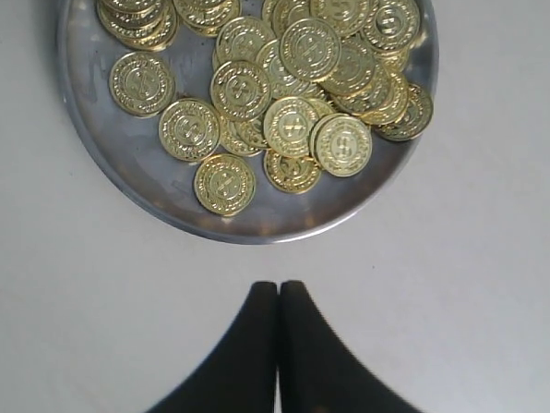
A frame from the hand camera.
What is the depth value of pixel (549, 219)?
around 29.1 cm
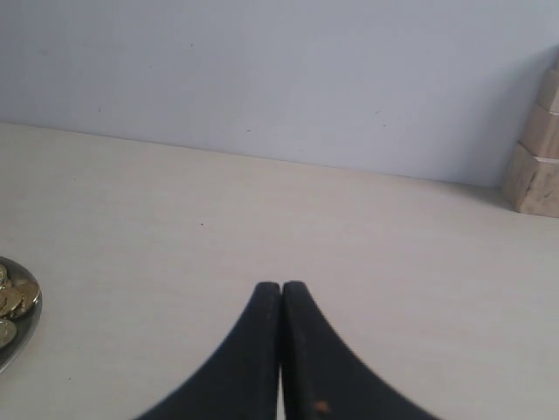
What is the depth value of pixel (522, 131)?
around 62.2 cm
